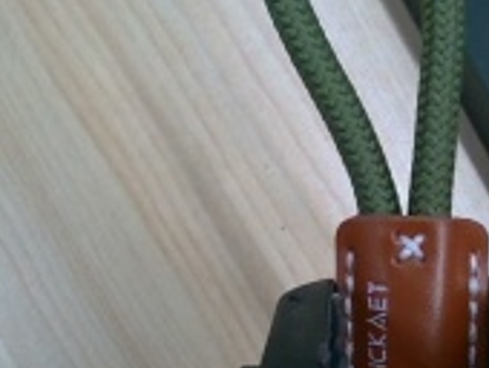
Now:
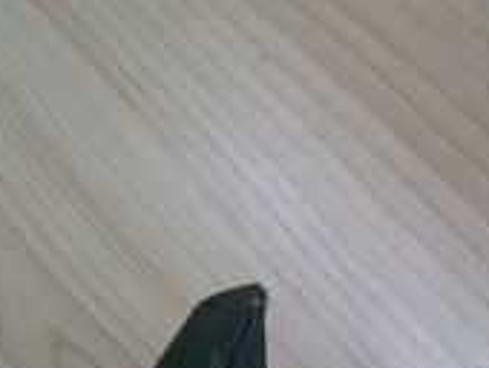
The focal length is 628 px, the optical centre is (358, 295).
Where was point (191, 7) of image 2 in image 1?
[224, 155]
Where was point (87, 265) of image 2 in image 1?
out of view
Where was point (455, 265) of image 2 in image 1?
out of view
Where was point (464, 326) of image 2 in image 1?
out of view
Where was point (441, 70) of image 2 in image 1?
hidden
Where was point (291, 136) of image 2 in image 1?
hidden
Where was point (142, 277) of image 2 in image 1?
out of view
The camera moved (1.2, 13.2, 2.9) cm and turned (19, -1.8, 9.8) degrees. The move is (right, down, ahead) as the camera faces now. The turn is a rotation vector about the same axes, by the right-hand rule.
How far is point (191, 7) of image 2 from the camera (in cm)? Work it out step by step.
Same point in image 1: (224, 155)
Lens distortion: small
Corrected for the turn = (224, 155) rotated by (-19, 1.8, -9.8) degrees = (242, 388)
Shift in y = 388 − 7 = 381 px
Pixels from centre = 388 − 295 = 93 px
Depth = (focal length × move down − pixels from centre × move ahead) / shift = (628 × 13.2 − 93 × 2.9) / 381 = (8289.6 − 269.7) / 381 = 8019.9 / 381 = 21.0 cm
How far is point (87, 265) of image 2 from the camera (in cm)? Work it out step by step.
Same point in image 1: out of view, so can't triangulate
Depth by eye ≈ 17.3 cm
